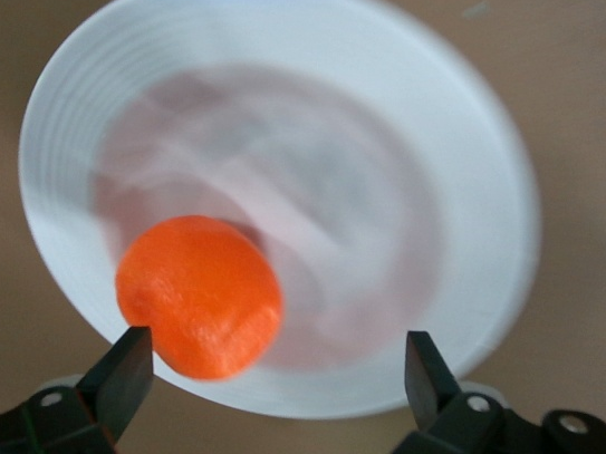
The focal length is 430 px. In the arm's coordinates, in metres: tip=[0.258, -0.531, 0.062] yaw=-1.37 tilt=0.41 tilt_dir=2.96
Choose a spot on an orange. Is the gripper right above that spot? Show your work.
Orange: pixel (201, 296)
Going straight down, the gripper lands at: (302, 271)
Gap right in the image ≈ -0.032 m
Gap up in the image ≈ 0.018 m (measured in the arm's xy plane; from this camera angle, the point appears below the landing spot)
Image right, in the arm's axes = (cos(yaw), sin(yaw)) = (cos(-1.37), sin(-1.37)) = (0.199, -0.980)
Image up, in the arm's axes = (-sin(yaw), cos(yaw)) = (0.980, 0.199)
Move = gap right · image right + gap up · image up = -0.032 · (0.199, -0.980) + 0.018 · (0.980, 0.199) = (0.011, 0.035) m
Target = tip + move = (0.258, -0.531) + (0.011, 0.035) = (0.269, -0.496) m
Length of the move = √(0.011² + 0.035²) = 0.037 m
Lined up (within 0.02 m)? 0.037 ≥ 0.02, so no
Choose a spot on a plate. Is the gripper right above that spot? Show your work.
Plate: pixel (460, 142)
Going straight down, the gripper lands at: (302, 271)
Gap right in the image ≈ 0.064 m
Gap up in the image ≈ 0.072 m
Image right, in the arm's axes = (cos(yaw), sin(yaw)) = (cos(-1.37), sin(-1.37)) = (0.199, -0.980)
Image up, in the arm's axes = (-sin(yaw), cos(yaw)) = (0.980, 0.199)
Move = gap right · image right + gap up · image up = 0.064 · (0.199, -0.980) + 0.072 · (0.980, 0.199) = (0.083, -0.048) m
Target = tip + move = (0.258, -0.531) + (0.083, -0.048) = (0.341, -0.579) m
Length of the move = √(0.083² + (-0.048)²) = 0.096 m
Lined up (within 0.02 m)? 0.096 ≥ 0.02, so no
